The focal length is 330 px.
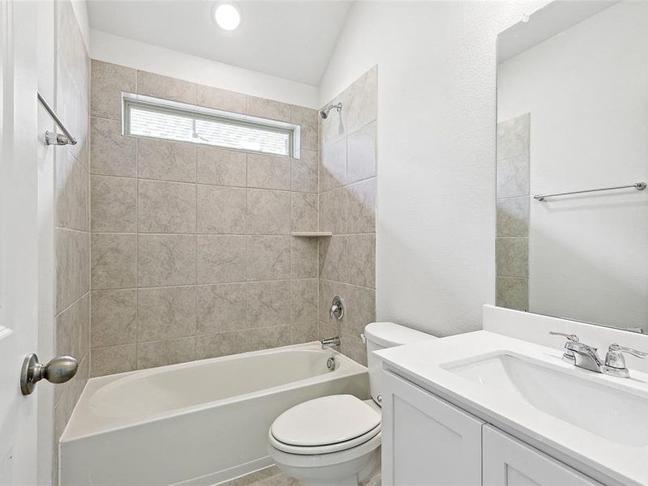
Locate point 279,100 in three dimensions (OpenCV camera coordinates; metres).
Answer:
(-0.33, -1.07, 2.48)

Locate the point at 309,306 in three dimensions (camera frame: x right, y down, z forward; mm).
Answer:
(-108, 494, 2580)

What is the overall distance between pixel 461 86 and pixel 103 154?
1.98 m

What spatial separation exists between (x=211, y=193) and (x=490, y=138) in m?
1.72

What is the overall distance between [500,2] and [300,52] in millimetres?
1451

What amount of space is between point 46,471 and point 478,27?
2.31m

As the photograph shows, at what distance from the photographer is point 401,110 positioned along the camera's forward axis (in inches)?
68.5

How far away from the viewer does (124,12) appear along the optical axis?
76.0 inches

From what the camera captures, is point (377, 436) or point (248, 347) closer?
point (377, 436)

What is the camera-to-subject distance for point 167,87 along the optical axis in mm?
2152

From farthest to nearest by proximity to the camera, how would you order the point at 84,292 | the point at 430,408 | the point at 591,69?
the point at 84,292 → the point at 591,69 → the point at 430,408

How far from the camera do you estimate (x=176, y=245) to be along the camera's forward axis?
2168 mm

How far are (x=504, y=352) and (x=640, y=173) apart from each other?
2.06ft

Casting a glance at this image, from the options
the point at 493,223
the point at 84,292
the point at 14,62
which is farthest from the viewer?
the point at 84,292

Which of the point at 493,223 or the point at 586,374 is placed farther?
the point at 493,223

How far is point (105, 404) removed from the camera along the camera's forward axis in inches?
70.9

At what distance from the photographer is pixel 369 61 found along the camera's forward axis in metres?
2.00

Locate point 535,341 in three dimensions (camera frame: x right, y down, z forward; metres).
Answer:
(0.71, 0.33, 1.09)

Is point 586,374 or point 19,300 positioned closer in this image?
point 19,300

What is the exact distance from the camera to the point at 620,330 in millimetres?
905

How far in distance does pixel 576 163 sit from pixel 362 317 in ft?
4.46

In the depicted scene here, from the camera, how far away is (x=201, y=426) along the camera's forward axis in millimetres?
1578

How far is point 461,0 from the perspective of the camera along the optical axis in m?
1.39
